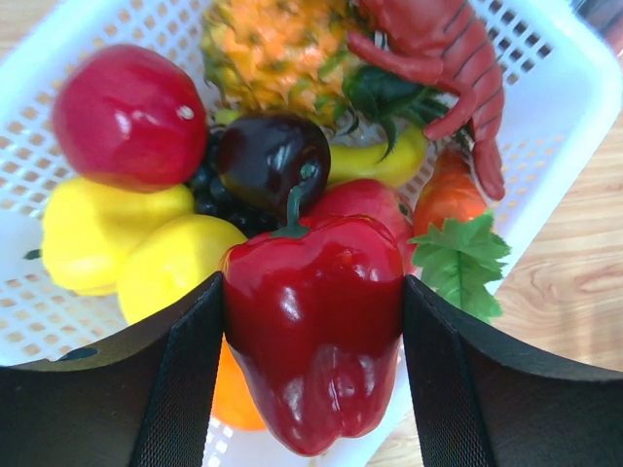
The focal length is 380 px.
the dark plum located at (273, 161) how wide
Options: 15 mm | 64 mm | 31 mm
64 mm
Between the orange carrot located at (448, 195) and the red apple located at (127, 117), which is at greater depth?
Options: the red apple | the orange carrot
the orange carrot
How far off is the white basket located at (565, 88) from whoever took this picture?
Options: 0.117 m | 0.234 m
0.234 m
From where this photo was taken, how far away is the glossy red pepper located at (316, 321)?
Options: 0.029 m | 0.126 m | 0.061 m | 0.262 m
0.126 m
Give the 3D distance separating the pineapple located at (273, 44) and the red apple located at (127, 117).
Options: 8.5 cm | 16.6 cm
8.5 cm
